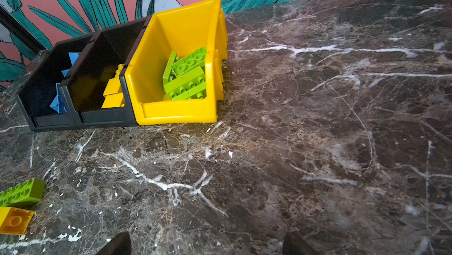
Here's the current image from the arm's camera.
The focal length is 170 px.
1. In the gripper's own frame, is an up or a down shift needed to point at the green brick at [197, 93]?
Up
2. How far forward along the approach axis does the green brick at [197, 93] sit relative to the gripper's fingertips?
18.9 centimetres
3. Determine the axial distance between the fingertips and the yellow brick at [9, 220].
11.0 centimetres
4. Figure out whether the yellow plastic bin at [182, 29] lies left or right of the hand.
Left
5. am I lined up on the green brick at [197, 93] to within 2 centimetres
Nope
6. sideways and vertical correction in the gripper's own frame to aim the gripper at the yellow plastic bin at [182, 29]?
3.6 centimetres left and 11.8 centimetres up
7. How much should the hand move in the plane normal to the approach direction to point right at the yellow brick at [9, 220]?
27.3 centimetres left and 10.9 centimetres down
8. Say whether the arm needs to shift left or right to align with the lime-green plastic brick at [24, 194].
Left
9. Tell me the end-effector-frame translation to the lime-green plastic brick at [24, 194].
27.4 centimetres left, 9.4 centimetres down and 14.1 centimetres forward
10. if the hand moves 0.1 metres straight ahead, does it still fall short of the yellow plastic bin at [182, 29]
Yep
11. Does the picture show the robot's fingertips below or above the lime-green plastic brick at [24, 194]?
Below
